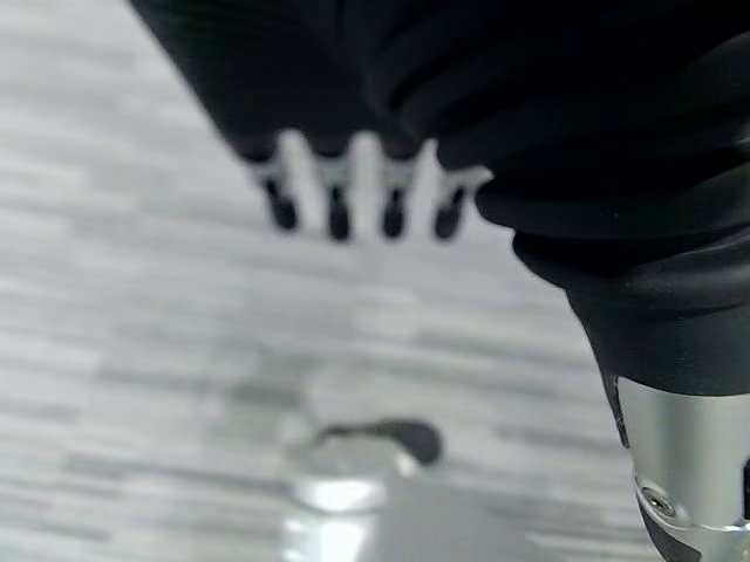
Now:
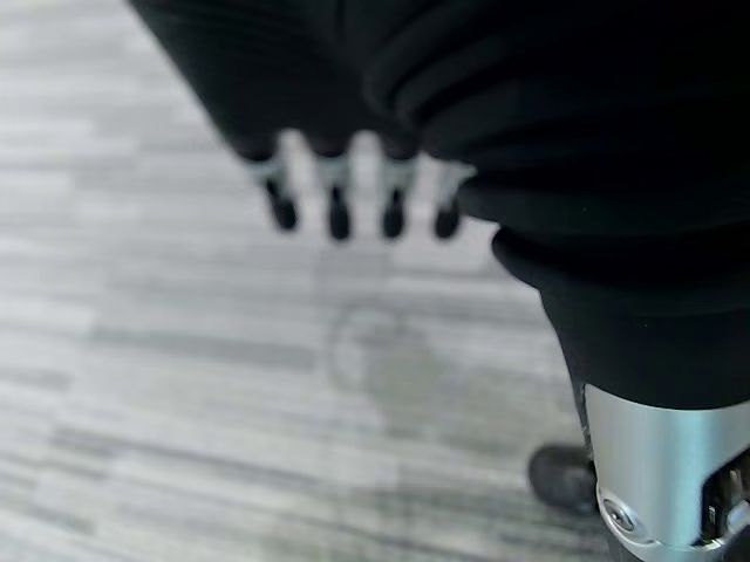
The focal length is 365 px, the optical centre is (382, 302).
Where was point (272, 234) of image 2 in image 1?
[266, 297]
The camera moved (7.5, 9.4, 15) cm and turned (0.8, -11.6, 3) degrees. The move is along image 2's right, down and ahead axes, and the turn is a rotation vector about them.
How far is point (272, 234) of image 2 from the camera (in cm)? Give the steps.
Match in image 1: (266, 297)
Lens distortion: small
Corrected for the turn = (266, 297) rotated by (-0.8, 11.6, -3) degrees = (343, 306)
Shift in y = 306 - 234 = 72 px
Pixels from centre = 306 - 302 = 4 px
Depth = (focal length * move down - pixels from centre * move ahead) / shift = (365 * 9.4 - 4 * 15) / 72 = (3431 - 60) / 72 = 3371 / 72 = 46.8 cm
